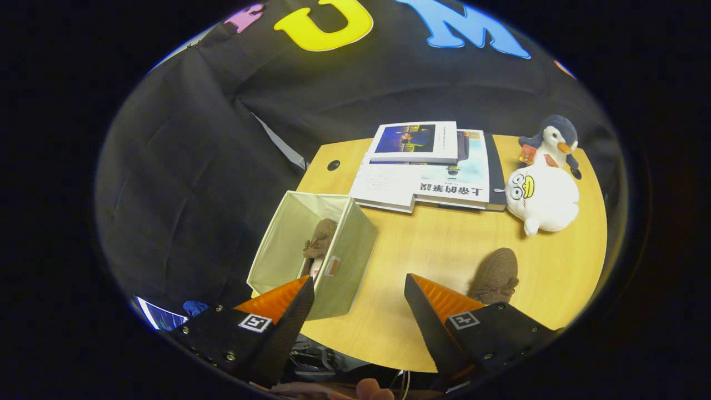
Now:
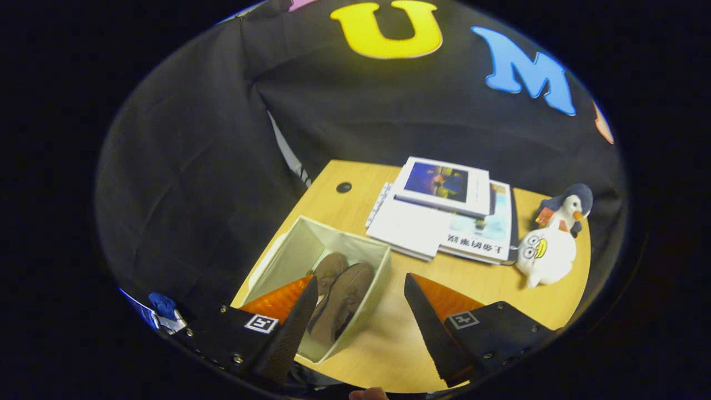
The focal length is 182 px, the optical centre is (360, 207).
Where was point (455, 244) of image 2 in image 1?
[428, 192]
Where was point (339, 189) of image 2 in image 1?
[329, 167]
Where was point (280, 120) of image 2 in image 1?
[270, 122]
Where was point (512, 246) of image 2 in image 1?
[497, 188]
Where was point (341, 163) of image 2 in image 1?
[329, 146]
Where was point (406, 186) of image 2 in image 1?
[377, 149]
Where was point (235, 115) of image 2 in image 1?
[228, 127]
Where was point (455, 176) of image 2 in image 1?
[422, 131]
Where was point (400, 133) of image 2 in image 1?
[370, 107]
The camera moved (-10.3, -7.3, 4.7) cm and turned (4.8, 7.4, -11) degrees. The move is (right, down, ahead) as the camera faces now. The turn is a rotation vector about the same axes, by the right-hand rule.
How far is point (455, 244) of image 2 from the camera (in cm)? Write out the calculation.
In image 1: (428, 192)
Lens distortion: too large to triangulate
Depth by eye ~ 34.5 cm
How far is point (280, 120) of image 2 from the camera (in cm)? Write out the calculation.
In image 1: (270, 122)
Lens distortion: too large to triangulate
Depth by eye ~ 73.8 cm
